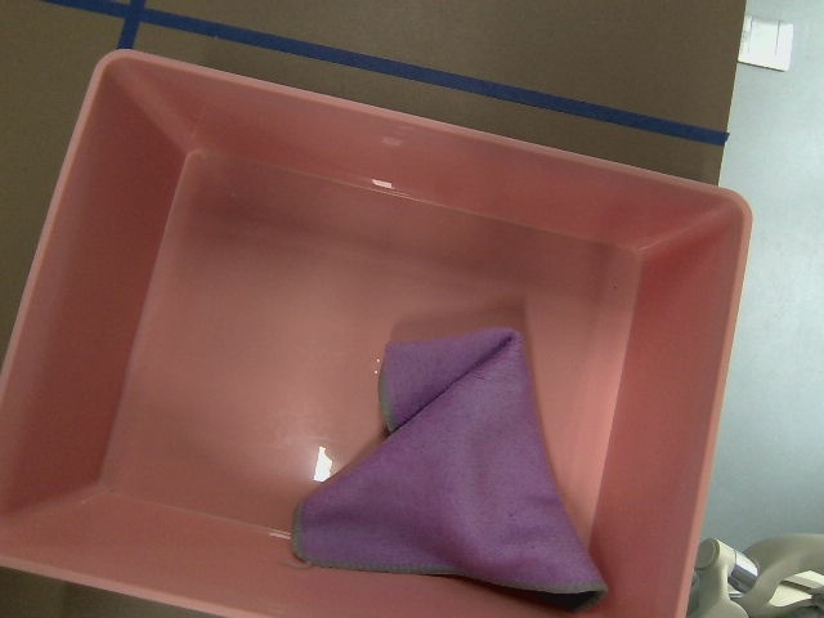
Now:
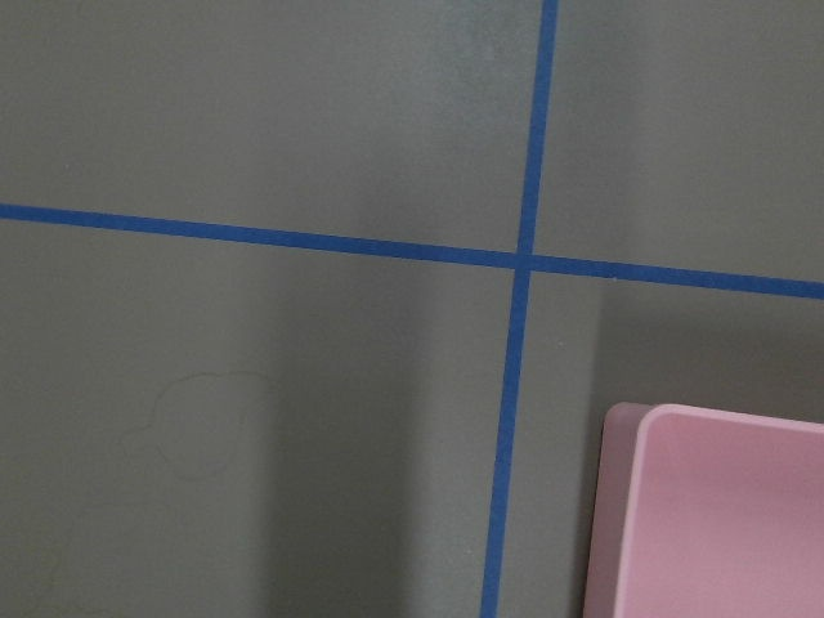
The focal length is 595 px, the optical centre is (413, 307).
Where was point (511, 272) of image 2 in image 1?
[121, 20]
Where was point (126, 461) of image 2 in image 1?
out of view
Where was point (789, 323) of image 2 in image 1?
[367, 94]
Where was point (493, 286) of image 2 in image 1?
[103, 28]
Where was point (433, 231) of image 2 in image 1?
out of view
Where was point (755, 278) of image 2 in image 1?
[342, 51]
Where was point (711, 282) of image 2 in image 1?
[302, 50]
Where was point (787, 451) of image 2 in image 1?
[347, 205]
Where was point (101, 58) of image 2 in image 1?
out of view
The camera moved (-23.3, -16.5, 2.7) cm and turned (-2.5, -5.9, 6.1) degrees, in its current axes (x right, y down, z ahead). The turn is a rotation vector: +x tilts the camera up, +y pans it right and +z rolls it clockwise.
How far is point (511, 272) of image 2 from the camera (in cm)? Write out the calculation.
In image 1: (121, 20)
Lens distortion: small
Without the rotation = (121, 20) rotated by (2.5, 5.9, -6.1) degrees = (160, 31)
Shift in x = 160 − 511 = -351 px
Pixels from centre = 160 − 413 = -253 px
Depth = (focal length × move right − pixels from centre × move ahead) ÷ shift = (595 × (-23.3) − (-253) × 2.7) ÷ (-351) = (-13863.5 − (-683.1)) ÷ (-351) = -13180.4 ÷ (-351) = 37.6 cm
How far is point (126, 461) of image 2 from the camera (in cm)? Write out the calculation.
In image 1: out of view, so can't triangulate
Estimated depth ≈ 38.7 cm
